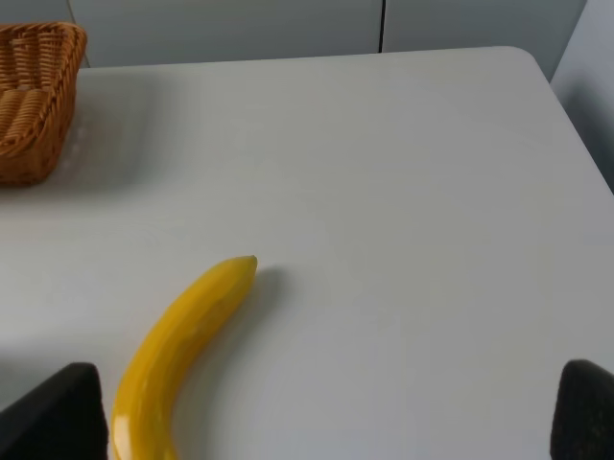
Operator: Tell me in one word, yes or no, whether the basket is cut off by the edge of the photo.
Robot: Yes
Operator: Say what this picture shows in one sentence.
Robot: A yellow banana lies on a plain light-colored table, with part of a brown woven basket at the upper left and dark gripper tips at the lower corners.
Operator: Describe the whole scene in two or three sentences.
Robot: A smooth, pale tabletop fills most of the view, with a curved yellow banana resting on its left side. Part of a brown woven basket is visible in the upper left corner, and a gray surface lies beyond the table's far edge. Two dark gripper tips poke into the lower left and lower right corners.
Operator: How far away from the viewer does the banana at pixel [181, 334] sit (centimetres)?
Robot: 38.8
